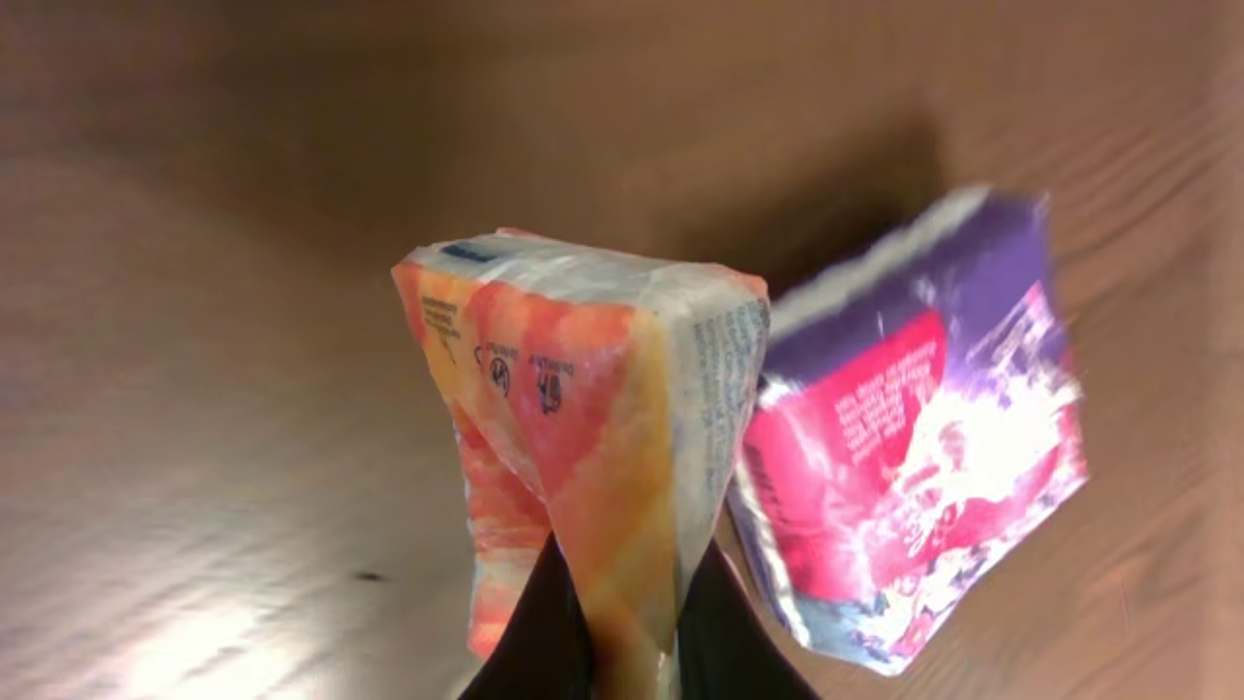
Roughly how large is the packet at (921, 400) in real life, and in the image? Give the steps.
Physical size ≈ 14.1 cm
Edges: (756, 574), (1048, 269)
Size in pixels = √((1048 − 756)² + (574 − 269)²) = 422 px
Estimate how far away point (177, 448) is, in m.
0.151
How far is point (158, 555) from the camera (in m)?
0.152
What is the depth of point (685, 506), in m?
0.073
